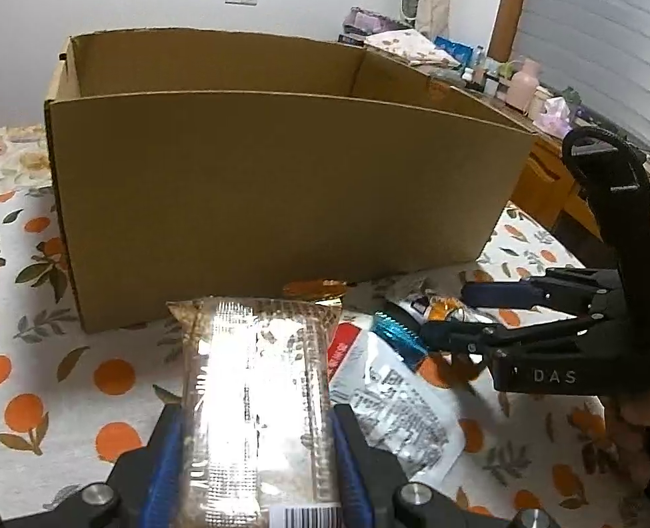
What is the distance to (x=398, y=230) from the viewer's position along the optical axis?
253 mm

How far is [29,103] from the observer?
146.8cm

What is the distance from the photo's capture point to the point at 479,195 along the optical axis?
0.900 feet

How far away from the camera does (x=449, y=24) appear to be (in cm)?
190.2

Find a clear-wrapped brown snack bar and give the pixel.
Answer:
[258, 401]

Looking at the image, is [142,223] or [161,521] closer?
[161,521]

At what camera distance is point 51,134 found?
0.117 meters

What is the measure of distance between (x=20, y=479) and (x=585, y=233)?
1.628m

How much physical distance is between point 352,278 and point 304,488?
0.588 ft

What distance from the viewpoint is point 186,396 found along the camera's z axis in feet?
0.344

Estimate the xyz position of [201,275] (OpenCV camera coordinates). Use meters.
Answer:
(-0.061, 0.005, 0.197)

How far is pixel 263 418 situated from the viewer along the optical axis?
0.342 ft

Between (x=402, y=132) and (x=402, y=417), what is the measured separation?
137 mm

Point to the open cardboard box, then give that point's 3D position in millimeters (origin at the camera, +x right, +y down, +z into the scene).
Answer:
[278, 181], at (-20, -38, 183)

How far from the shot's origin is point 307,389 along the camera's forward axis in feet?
0.374

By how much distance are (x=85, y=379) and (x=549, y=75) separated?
2.083m

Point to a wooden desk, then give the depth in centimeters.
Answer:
(551, 168), 125.3 centimeters

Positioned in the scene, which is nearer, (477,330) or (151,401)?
(151,401)

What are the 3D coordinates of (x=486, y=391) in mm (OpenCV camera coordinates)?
(98, 72, 222)

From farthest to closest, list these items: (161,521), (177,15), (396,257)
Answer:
(177,15) → (396,257) → (161,521)
